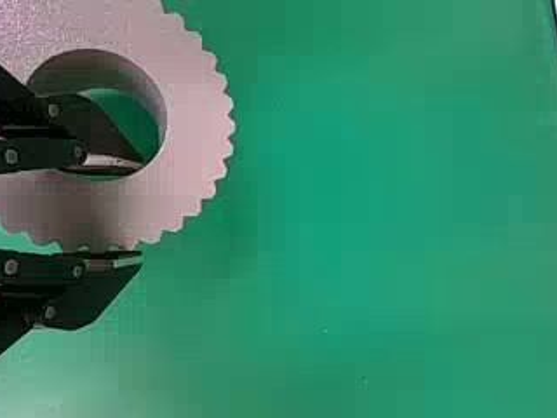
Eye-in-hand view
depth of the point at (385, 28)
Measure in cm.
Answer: Approx. 30.9 cm.
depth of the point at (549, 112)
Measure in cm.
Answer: Approx. 37.8 cm.
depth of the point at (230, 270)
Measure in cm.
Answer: Approx. 24.7 cm.
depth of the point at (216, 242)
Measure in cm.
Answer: Approx. 24.6 cm.
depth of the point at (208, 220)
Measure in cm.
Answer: Approx. 24.6 cm.
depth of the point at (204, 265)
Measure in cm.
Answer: Approx. 24.2 cm.
